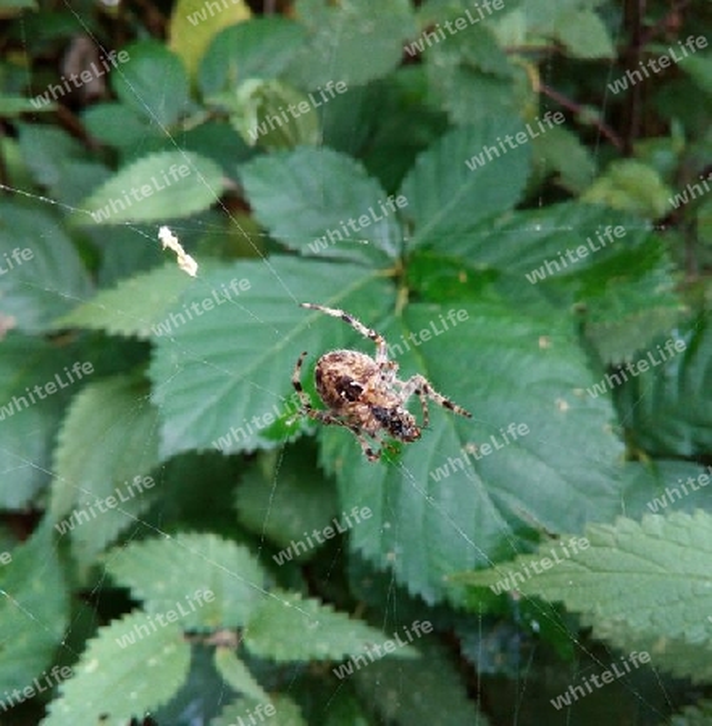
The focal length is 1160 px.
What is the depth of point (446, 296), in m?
0.199
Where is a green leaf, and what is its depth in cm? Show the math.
Location: (473, 455)
Endpoints: (393, 568), (567, 326)
Span in the image = √((567 − 393)² + (568 − 326)²) = 298 px
Physical span ≈ 4.8 cm
Depth = focal length × physical span / span in the image = 1160 × 4.8 / 298 = 18.7 cm
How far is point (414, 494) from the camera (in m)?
0.186
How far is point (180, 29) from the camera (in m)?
0.250
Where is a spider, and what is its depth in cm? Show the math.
Location: (367, 391)
Endpoints: (304, 352), (470, 417)
Span in the image = √((470 − 304)² + (417 − 352)²) = 178 px
Physical span ≈ 3.2 cm
Depth = focal length × physical span / span in the image = 1160 × 3.2 / 178 = 20.9 cm
